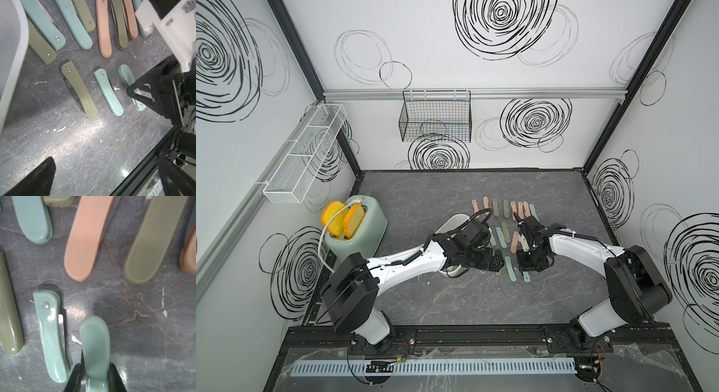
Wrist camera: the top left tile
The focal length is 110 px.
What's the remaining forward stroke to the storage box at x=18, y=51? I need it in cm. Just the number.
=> 3.9
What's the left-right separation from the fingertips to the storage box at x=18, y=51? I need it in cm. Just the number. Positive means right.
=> -7.5
